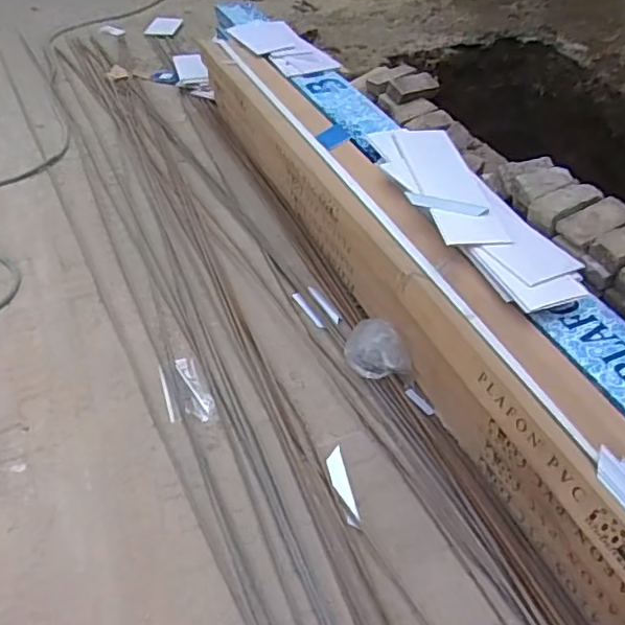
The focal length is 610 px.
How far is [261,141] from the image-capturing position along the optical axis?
8.407 feet

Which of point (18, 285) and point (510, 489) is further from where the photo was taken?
point (18, 285)

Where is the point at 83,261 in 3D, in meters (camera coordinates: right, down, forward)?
(-0.879, -0.194, 2.323)

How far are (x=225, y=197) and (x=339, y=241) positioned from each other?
0.751 metres

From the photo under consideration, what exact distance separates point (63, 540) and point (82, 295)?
0.941m

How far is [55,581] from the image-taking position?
4.907 feet

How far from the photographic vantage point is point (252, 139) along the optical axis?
266.6 cm

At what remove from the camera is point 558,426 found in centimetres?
143.0

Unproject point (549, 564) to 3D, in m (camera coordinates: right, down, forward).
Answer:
(0.578, 0.616, 1.496)

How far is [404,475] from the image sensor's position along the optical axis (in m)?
1.681

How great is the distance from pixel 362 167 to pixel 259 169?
2.253ft

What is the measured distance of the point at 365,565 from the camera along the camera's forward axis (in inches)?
59.19

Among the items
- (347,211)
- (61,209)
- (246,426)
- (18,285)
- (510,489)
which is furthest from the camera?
(61,209)

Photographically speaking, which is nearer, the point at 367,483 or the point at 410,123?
the point at 367,483

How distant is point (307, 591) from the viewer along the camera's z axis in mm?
1472

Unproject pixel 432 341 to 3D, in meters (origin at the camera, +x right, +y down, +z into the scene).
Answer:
(0.333, 0.080, 1.696)

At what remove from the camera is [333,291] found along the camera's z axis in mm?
2246

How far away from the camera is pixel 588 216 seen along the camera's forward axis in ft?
5.712

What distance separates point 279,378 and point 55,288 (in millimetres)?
940

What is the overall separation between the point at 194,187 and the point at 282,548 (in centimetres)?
164.2

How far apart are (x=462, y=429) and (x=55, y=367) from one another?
1.305 meters

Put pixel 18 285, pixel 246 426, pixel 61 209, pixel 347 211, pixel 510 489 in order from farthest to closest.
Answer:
pixel 61 209
pixel 18 285
pixel 347 211
pixel 246 426
pixel 510 489
